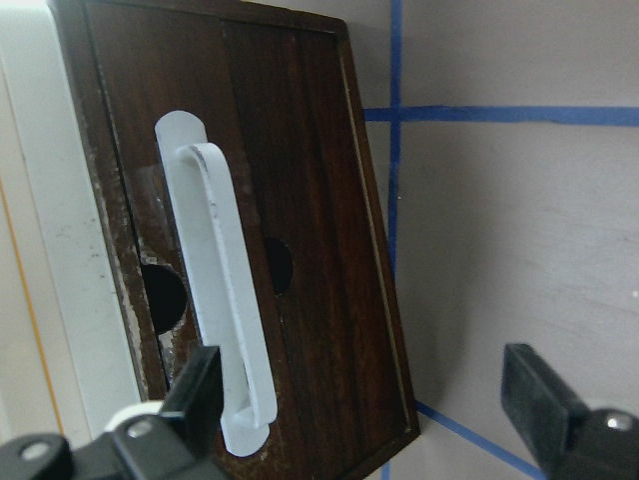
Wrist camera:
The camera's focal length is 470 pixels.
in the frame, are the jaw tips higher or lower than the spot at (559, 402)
higher
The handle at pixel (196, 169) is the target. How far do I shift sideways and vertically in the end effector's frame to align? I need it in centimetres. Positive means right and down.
[-8.6, -5.5]
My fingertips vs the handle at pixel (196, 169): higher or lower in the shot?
lower
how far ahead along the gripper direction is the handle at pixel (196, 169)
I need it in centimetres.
10.9
